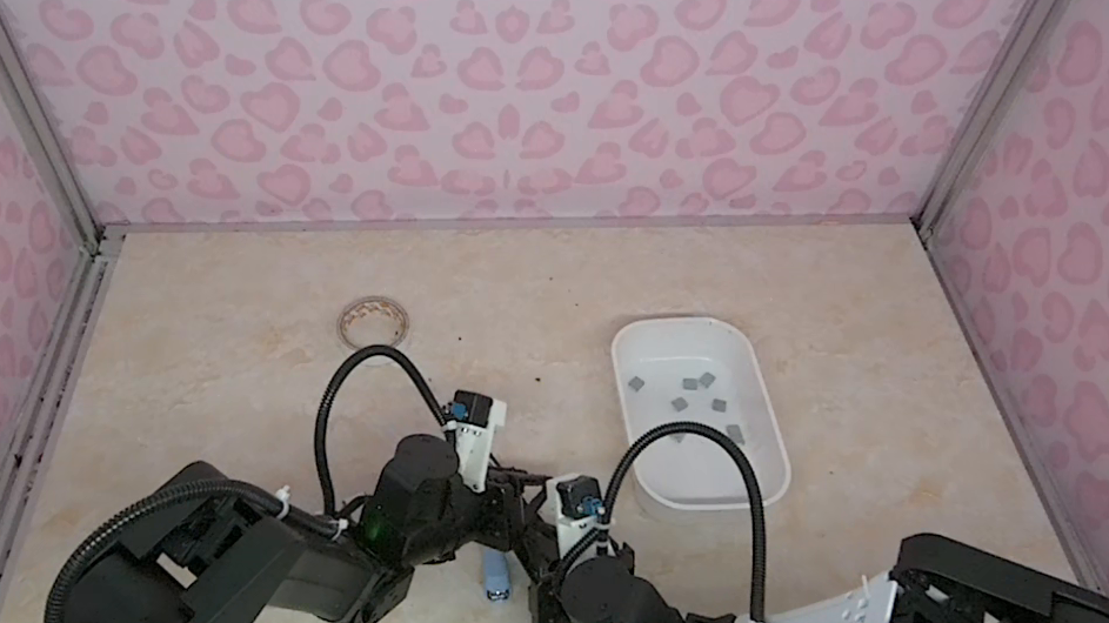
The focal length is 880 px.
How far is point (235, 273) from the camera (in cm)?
119.3
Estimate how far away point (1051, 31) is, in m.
1.000
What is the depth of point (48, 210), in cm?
118.7
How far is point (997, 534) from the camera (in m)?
0.940
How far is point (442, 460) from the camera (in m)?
0.755
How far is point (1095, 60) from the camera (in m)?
0.951
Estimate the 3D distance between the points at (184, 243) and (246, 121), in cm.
21.4
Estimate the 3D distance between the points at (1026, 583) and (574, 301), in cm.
69.0
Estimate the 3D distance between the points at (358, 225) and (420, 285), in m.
0.153
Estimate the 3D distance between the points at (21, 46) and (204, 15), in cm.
22.4
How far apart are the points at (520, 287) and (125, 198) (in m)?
0.569
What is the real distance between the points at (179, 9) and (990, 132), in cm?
100.9
